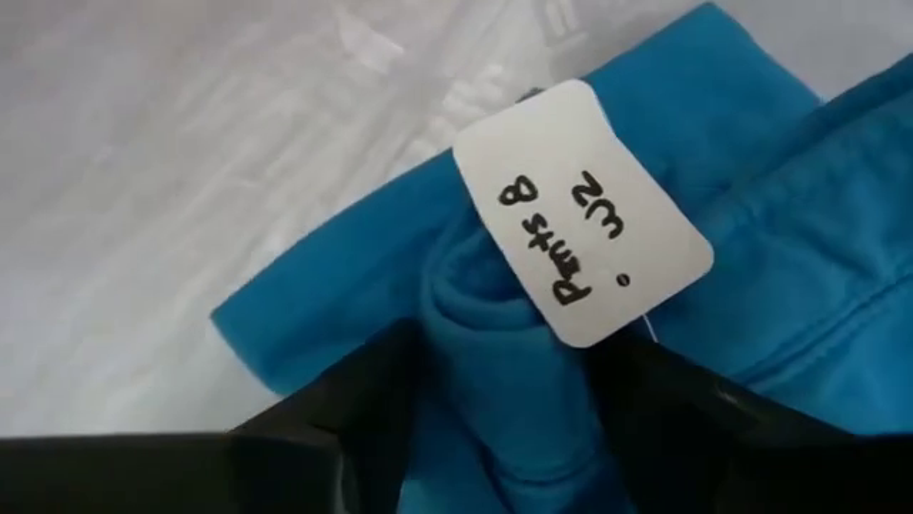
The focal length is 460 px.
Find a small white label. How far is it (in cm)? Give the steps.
Pixel: (601, 243)
Endpoints: (511, 107), (647, 312)
Size in the image = sqrt((647 - 511)^2 + (312 - 107)^2) = 246 px
Real size: about 5.3 cm
Depth = focal length * real size / size in the image = 460 * 5.3 / 246 = 9.9 cm
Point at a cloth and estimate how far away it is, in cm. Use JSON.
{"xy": [803, 233], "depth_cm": 10.5}
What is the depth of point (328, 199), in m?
0.12
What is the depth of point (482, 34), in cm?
13.0
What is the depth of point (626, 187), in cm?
9.9
